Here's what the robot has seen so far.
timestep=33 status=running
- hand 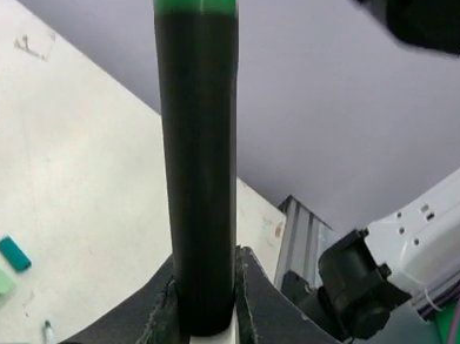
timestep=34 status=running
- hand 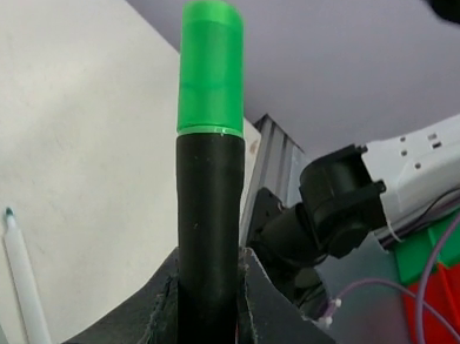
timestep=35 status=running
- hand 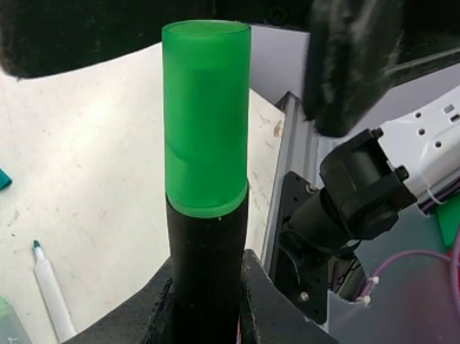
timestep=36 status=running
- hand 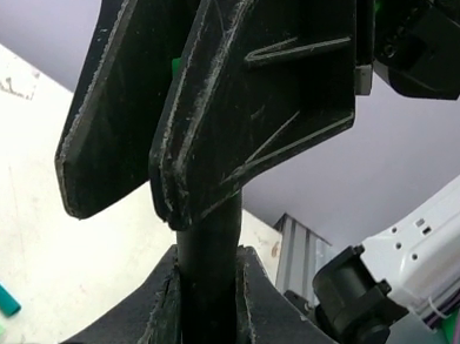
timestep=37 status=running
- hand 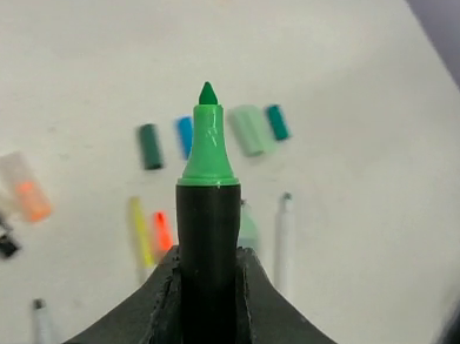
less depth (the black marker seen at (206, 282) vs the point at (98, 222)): black marker seen at (206, 282)
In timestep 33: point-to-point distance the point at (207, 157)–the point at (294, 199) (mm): 707
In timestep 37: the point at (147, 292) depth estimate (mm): 104
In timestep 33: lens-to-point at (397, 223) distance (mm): 435
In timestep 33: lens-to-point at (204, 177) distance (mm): 95
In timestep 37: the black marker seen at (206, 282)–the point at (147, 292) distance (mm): 20
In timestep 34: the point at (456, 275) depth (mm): 673
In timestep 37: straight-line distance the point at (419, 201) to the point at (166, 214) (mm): 302
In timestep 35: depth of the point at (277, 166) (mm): 601
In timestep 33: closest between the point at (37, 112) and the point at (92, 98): point at (37, 112)
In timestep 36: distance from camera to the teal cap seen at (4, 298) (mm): 374
